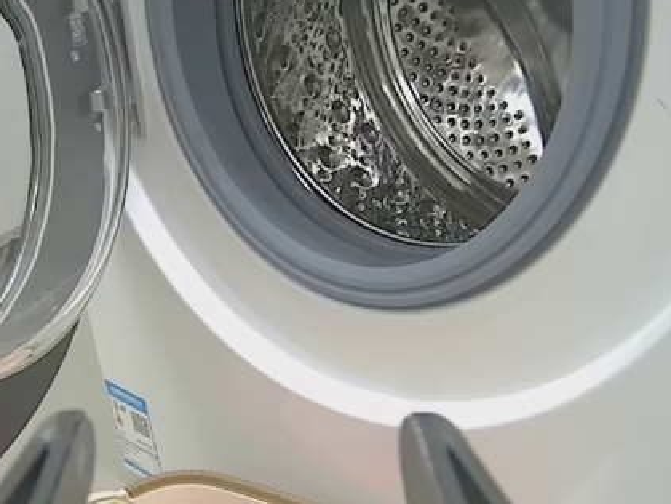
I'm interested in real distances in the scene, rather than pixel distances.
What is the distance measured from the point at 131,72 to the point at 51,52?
115mm

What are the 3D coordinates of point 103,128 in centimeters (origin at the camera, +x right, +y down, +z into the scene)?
(-13.4, -7.0, 46.1)

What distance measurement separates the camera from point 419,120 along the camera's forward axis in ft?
1.54

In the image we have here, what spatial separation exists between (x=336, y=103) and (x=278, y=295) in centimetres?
12.8

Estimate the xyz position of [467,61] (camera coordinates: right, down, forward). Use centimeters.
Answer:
(6.5, -9.4, 44.9)

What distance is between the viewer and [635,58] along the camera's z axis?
0.38 metres

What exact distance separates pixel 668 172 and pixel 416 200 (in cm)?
14.2

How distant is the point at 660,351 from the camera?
1.277ft

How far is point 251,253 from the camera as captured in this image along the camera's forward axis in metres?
0.54

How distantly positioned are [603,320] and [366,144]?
16.9cm

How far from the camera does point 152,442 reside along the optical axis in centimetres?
67.9

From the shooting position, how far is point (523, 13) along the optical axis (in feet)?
1.44

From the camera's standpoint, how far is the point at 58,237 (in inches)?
16.44

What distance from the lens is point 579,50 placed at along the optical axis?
389 mm

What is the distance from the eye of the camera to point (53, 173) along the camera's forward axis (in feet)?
1.38

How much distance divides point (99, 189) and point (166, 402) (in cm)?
24.2

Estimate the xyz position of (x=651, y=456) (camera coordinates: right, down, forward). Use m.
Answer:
(0.157, 0.103, 0.406)

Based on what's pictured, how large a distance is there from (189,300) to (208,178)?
8.8 cm
